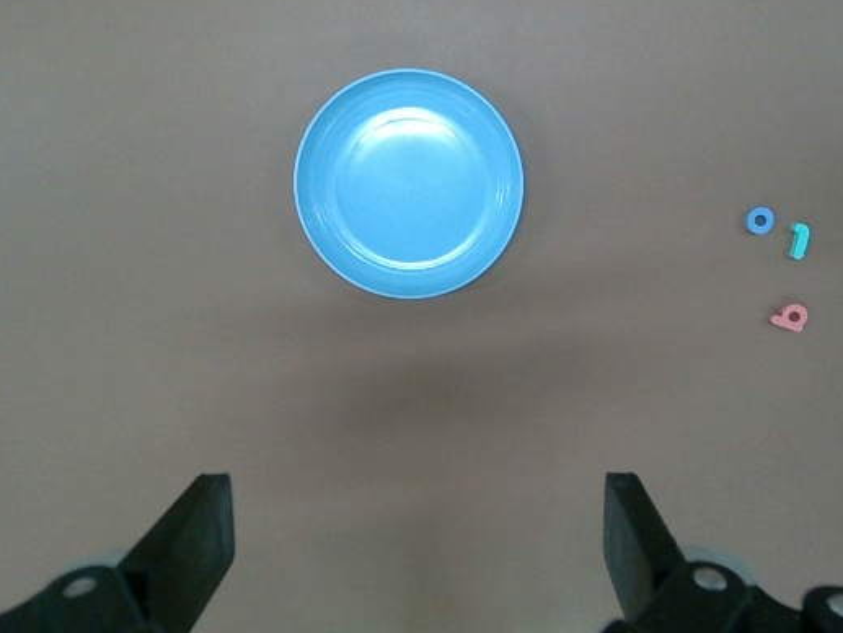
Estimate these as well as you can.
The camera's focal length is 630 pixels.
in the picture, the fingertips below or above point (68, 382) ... Below
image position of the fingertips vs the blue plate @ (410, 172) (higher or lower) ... Lower
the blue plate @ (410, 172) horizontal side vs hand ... Left
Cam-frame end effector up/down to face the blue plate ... Up
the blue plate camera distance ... 56.2 cm
